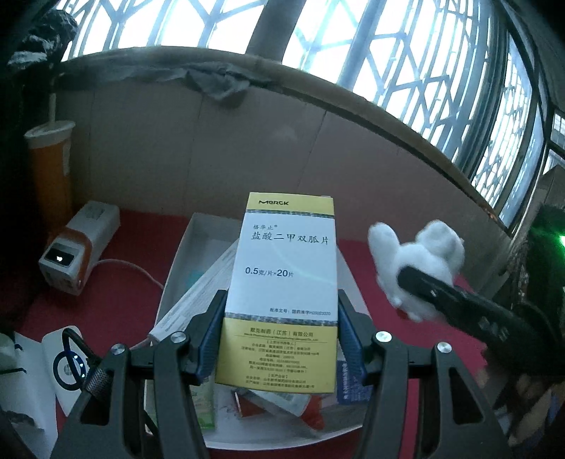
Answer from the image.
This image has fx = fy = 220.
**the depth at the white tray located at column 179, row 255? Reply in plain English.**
The z-distance from the camera to the white tray located at column 179, row 255 is 26 cm.

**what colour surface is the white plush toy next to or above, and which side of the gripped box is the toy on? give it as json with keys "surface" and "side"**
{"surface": "red", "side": "right"}

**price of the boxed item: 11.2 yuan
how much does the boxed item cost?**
it costs 11.2 yuan.

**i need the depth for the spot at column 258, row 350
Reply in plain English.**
The spot at column 258, row 350 lies at roughly 9 cm from the camera.

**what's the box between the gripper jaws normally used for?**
holding medicine tablets

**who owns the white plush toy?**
can't tell who owns it from the photo.

